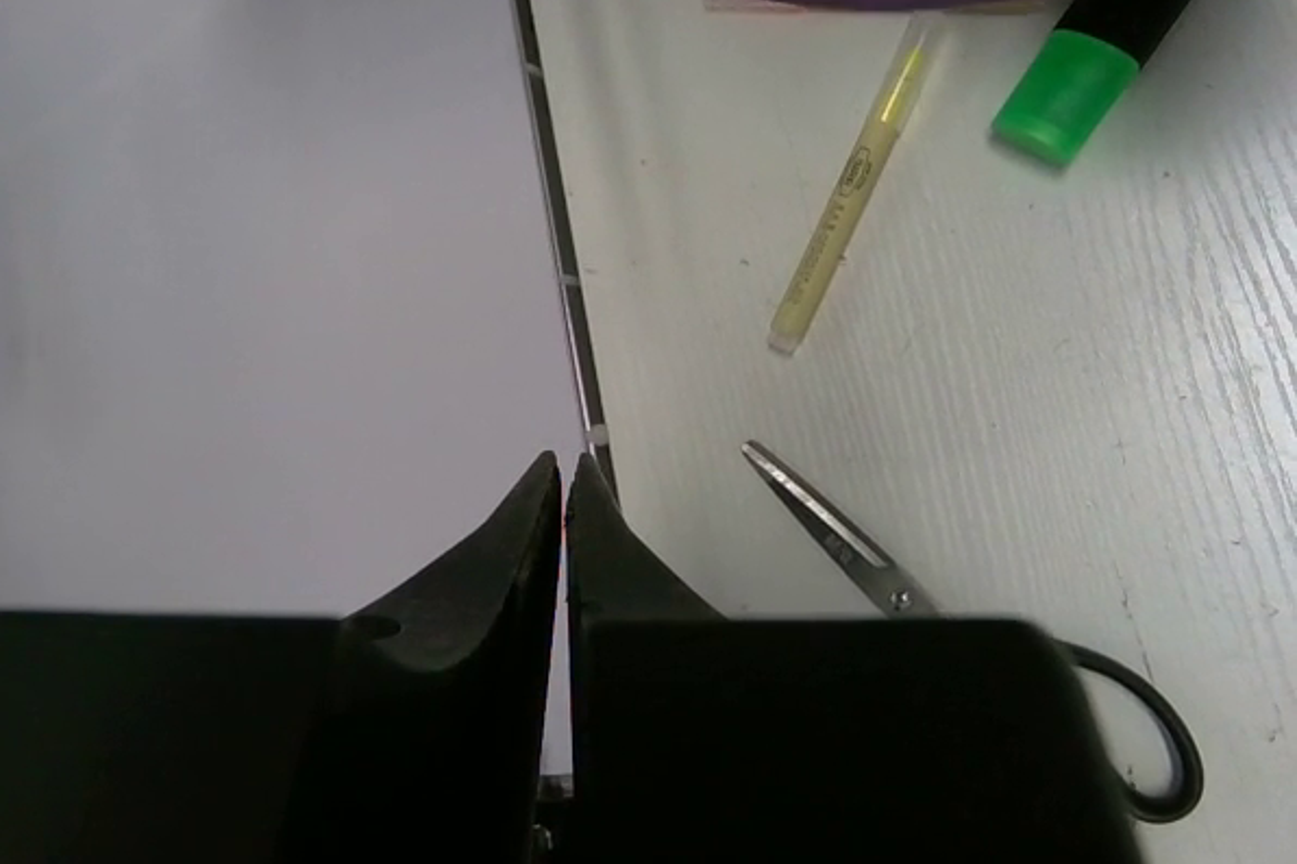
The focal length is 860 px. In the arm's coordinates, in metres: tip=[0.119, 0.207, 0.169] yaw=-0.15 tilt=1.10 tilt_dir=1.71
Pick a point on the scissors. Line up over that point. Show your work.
Scissors: pixel (865, 562)
Spot straight below the gripper: (811, 489)
Gap right in the image ≈ 0.017 m
Gap up in the image ≈ -0.024 m
Image right, in the arm's axes = (cos(yaw), sin(yaw)) = (cos(-0.15), sin(-0.15)) = (0.989, -0.149)
Image up, in the arm's axes = (-sin(yaw), cos(yaw)) = (0.149, 0.989)
Move = gap right × image right + gap up × image up = 0.017 × (0.989, -0.149) + (-0.024) × (0.149, 0.989) = (0.013, -0.026) m
Target = tip + move = (0.119, 0.207) + (0.013, -0.026) = (0.132, 0.181) m
Length of the move = √(0.013² + (-0.026)²) = 0.029 m
Lined up before the move (within 0.02 m)? 0.029 ≥ 0.02, so no
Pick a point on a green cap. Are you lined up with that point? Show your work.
Green cap: pixel (1076, 79)
Spot straight below the gripper: (811, 489)
Gap right in the image ≈ 0.085 m
Gap up in the image ≈ 0.117 m
Image right, in the arm's axes = (cos(yaw), sin(yaw)) = (cos(-0.15), sin(-0.15)) = (0.989, -0.149)
Image up, in the arm's axes = (-sin(yaw), cos(yaw)) = (0.149, 0.989)
Move = gap right × image right + gap up × image up = 0.085 × (0.989, -0.149) + 0.117 × (0.149, 0.989) = (0.101, 0.103) m
Target = tip + move = (0.119, 0.207) + (0.101, 0.103) = (0.220, 0.310) m
Length of the move = √(0.101² + 0.103²) = 0.144 m
Lined up (within 0.02 m)? 0.144 ≥ 0.02, so no
